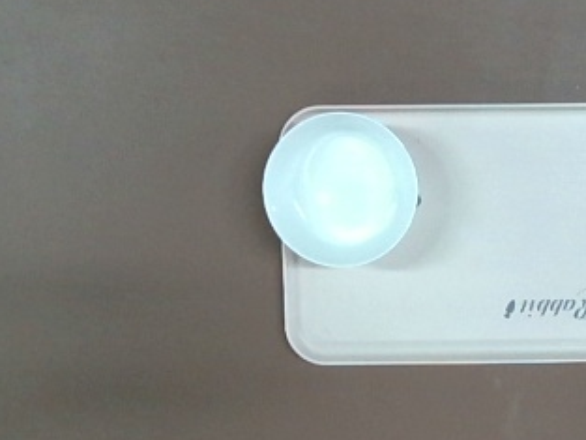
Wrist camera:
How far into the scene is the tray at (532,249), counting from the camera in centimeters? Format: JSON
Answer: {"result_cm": 59.6}
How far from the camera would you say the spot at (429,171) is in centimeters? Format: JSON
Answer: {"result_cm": 60.1}
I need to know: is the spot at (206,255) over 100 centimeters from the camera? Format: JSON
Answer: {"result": false}
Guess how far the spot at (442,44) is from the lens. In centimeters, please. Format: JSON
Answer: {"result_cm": 59.0}
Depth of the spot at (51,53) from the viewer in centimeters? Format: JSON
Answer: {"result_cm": 63.4}
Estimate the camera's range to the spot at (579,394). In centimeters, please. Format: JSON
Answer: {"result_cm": 60.4}
